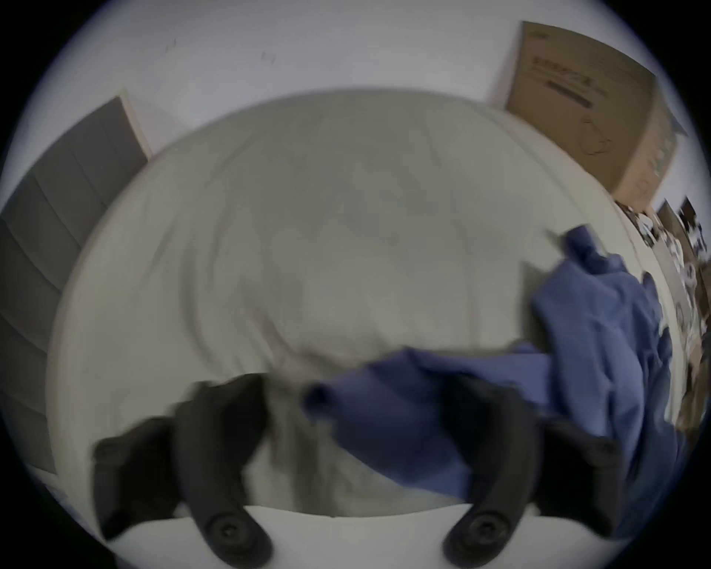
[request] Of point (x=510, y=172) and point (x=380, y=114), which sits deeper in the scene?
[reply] point (x=380, y=114)
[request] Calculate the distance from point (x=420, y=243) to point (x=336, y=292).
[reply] approx. 2.5 inches
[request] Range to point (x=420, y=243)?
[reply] approx. 5.3 inches
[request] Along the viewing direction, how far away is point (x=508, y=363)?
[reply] approx. 3.8 inches
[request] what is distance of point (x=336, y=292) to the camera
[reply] approx. 4.7 inches
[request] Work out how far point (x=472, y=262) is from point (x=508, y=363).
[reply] approx. 2.7 inches
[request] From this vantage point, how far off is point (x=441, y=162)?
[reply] approx. 7.7 inches
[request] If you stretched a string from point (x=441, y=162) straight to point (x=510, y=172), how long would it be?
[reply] approx. 4.0 inches
